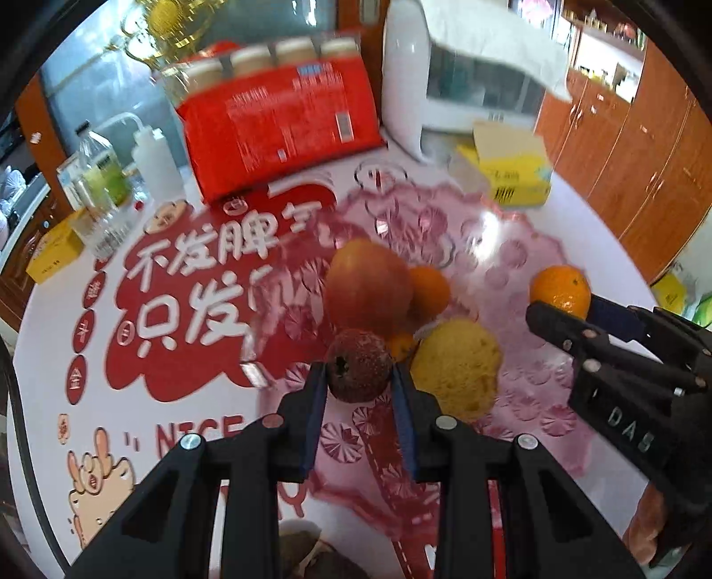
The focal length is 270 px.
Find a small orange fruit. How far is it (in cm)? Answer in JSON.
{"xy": [431, 288], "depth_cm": 20.3}
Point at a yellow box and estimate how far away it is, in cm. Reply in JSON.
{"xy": [510, 155], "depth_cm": 29.9}
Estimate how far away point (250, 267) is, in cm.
27.0
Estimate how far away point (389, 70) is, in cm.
30.9
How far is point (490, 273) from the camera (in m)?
0.24
